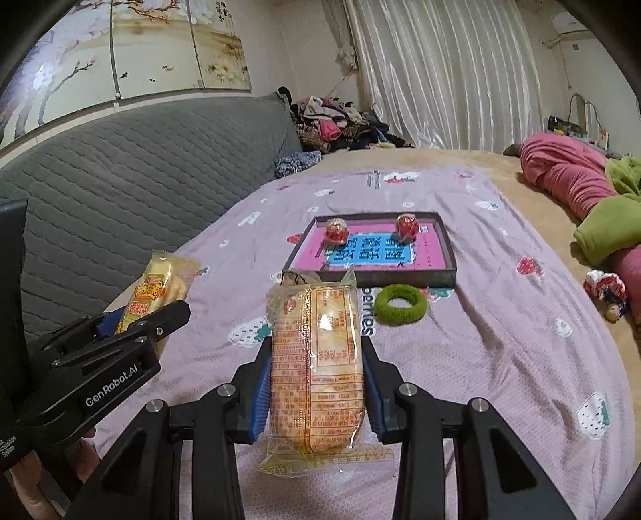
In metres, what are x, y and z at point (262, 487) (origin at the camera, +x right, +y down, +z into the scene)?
(-0.055, 0.202, 0.171)

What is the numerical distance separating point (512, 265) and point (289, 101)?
2063 millimetres

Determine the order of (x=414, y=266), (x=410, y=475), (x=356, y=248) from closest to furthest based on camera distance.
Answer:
(x=410, y=475)
(x=414, y=266)
(x=356, y=248)

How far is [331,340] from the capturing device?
0.102m

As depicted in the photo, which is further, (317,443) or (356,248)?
(356,248)

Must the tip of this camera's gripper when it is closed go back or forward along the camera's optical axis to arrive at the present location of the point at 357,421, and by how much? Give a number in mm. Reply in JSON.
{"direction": "back", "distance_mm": 46}

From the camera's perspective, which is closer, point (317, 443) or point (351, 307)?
point (317, 443)

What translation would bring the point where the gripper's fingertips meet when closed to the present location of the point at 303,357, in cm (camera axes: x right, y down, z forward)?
(-0.7, -0.4, -3.0)

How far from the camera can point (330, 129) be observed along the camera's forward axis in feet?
5.462

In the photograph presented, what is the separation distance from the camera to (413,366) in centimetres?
25.8

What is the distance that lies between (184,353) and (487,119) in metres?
3.141

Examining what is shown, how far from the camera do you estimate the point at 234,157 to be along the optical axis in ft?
3.447

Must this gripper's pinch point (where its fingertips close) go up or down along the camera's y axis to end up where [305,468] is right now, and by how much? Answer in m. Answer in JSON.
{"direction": "down", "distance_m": 0.042}

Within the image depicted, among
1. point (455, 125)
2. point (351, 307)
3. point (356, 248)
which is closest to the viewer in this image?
point (351, 307)

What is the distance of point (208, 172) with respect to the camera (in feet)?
2.949

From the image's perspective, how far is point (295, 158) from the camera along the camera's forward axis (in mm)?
1380

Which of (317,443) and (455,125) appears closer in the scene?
(317,443)

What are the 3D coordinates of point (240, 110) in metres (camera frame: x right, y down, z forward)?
(-0.445, -0.963, 1.107)

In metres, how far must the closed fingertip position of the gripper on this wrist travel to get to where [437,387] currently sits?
0.181

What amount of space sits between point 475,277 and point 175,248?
2.816 ft

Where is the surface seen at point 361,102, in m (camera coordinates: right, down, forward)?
(0.470, -1.955, 2.164)

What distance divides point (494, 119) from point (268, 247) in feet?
9.578

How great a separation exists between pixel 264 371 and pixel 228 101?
1.530 m

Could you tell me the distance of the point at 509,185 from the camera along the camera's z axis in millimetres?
680

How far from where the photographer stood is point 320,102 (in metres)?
1.781

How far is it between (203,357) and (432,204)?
0.640 metres

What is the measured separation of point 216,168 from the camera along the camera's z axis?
3.080 feet
